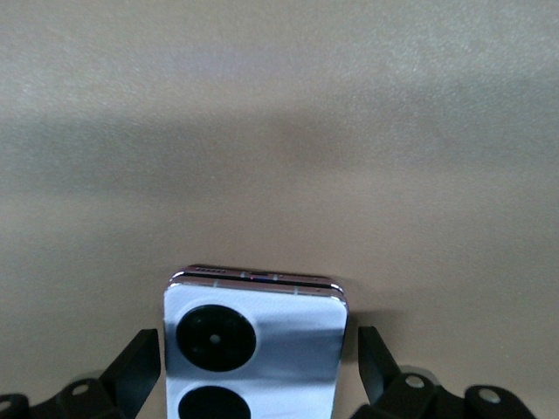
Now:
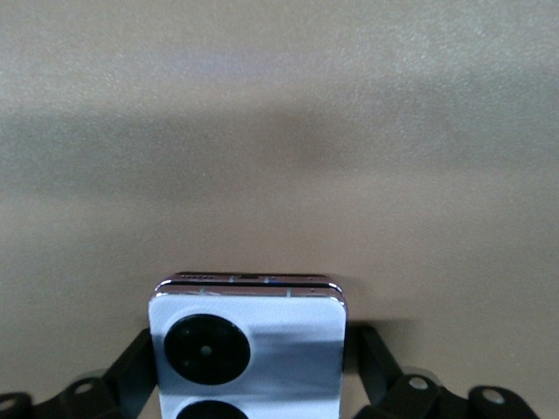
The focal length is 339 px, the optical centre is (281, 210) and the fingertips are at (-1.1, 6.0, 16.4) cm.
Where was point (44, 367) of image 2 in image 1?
[62, 359]
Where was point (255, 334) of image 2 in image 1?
[262, 326]
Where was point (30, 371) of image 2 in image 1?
[49, 362]
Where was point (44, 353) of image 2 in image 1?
[62, 345]
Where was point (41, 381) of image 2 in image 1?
[60, 372]
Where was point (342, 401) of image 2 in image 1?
[337, 386]
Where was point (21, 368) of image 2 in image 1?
[41, 359]
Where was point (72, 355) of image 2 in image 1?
[89, 347]
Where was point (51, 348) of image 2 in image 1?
[68, 340]
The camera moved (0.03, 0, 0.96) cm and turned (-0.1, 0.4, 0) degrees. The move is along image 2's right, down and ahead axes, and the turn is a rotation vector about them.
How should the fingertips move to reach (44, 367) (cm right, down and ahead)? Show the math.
Same point in image 1: (62, 359)
Lens distortion: small
Without the rotation = (62, 359) rotated by (0.1, -0.4, 0) degrees = (59, 359)
Disparity in x = 59 - 44 = 15 px
Pixels from centre = 59 - 281 = -222 px
Depth = (focal length * move right - pixels from centre * move ahead) / disparity = (339 * 0.03 - (-222) * 0.96) / 15 = (10.17 - (-213.12)) / 15 = 223.29 / 15 = 14.9 cm
Right of the camera ≈ -10.6 cm
Down from the camera ≈ 7.0 cm
Offset = (right, down, depth) - fingertips = (-10.6, 7.0, 14.9) - (-1.1, 6.0, 16.4) = (-9.5, 1.0, -1.5) cm
Would closing now pinch that exact spot? no
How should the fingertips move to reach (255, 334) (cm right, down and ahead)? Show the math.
Same point in image 1: (262, 326)
Lens distortion: small
Without the rotation = (262, 326) rotated by (0.1, -0.4, 0) degrees = (260, 325)
Disparity in y = 325 - 334 = -9 px, too small to triangulate
Depth by eye ≈ 11.9 cm
Right of the camera = (x - centre x) * depth / focal length = (255 - 281) * 11.9 / 339 = -0.9 cm
Down from the camera = (y - centre y) * depth / focal length = (334 - 210) * 11.9 / 339 = 4.4 cm
Offset = (right, down, depth) - fingertips = (-0.9, 4.4, 11.9) - (-1.1, 6.0, 16.4) = (0.2, -1.6, -4.5) cm
Would closing now pinch that exact spot? no
